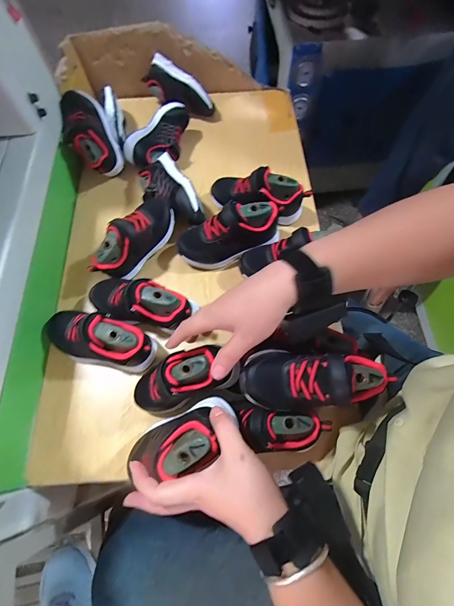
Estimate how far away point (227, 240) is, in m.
0.48
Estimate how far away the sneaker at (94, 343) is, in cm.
44.3
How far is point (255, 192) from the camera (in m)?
0.52
